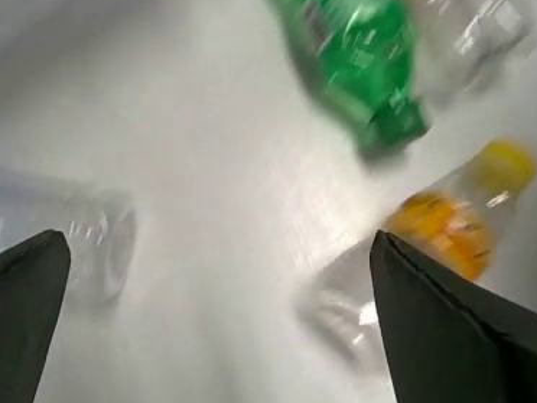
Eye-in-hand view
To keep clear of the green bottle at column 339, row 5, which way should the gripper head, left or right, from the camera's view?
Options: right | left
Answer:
left
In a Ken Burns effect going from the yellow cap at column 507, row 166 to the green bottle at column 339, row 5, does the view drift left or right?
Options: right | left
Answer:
left
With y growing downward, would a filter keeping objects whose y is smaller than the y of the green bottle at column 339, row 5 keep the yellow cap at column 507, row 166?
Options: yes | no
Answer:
no
